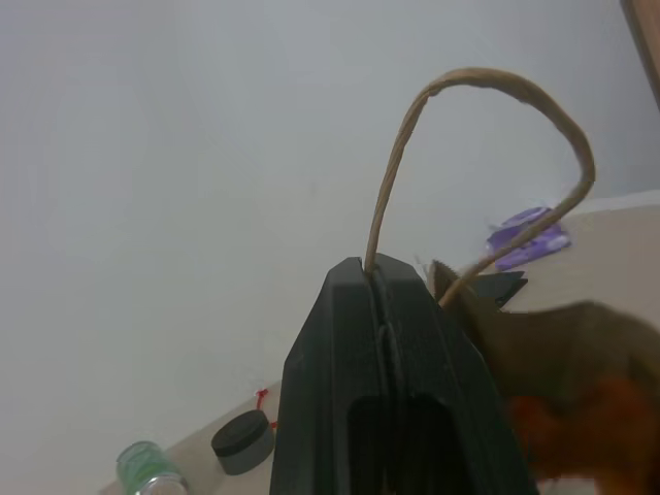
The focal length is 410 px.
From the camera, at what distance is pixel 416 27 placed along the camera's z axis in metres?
0.789

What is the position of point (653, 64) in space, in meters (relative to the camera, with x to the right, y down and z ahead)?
(0.805, -0.447, 0.998)

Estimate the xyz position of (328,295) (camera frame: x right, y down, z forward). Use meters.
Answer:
(0.000, 0.009, 0.076)

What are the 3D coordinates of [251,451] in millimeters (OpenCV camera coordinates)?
(-87, 230, 445)

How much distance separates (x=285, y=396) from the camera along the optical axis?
0.066 m

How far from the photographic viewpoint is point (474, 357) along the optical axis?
65 millimetres

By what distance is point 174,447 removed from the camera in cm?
57.2

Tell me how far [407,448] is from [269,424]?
46.2 cm

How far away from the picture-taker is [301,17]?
2.476 ft

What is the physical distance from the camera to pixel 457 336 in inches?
2.64

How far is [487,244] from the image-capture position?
0.696 m

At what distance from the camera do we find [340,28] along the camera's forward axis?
2.509 feet

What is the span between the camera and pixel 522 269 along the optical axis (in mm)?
636

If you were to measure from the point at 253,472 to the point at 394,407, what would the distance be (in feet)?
1.440

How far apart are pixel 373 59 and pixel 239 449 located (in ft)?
2.270

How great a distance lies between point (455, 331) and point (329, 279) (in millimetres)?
26
